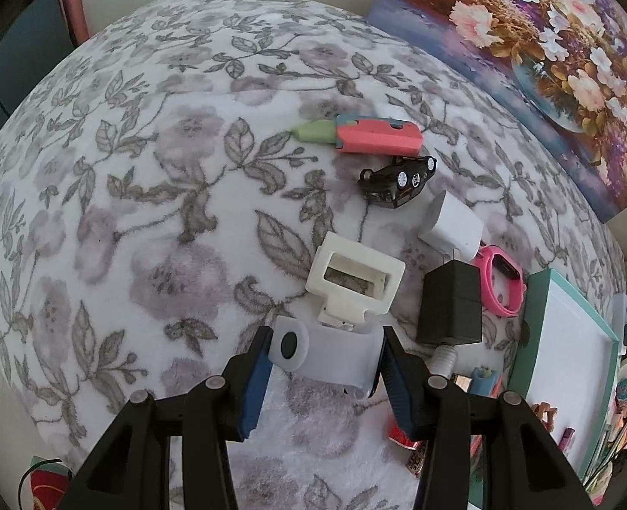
The surface at (397, 203) is farther from the camera than the surface at (211, 435) by 12 cm.
The surface at (384, 432) is at a depth of 14 cm.
The camera sees the surface at (323, 300) at a depth of 16 cm.
